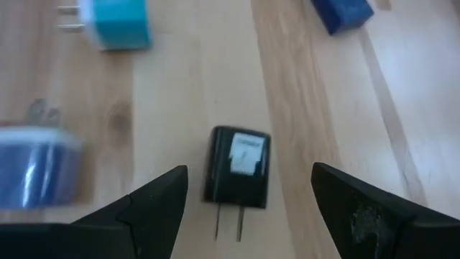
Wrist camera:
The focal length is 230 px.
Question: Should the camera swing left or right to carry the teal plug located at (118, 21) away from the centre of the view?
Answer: right

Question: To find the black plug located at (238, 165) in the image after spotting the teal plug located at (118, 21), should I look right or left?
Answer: right

